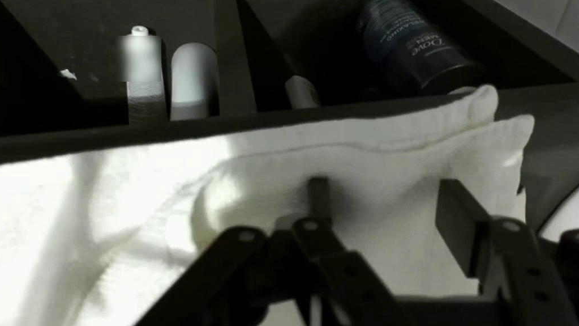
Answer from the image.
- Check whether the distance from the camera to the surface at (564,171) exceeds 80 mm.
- yes
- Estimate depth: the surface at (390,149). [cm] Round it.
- 15 cm
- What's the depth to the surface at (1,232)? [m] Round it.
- 0.15 m
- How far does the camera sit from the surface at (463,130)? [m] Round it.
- 0.16 m
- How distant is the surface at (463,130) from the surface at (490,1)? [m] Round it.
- 0.24 m
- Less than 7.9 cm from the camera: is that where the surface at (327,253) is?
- no
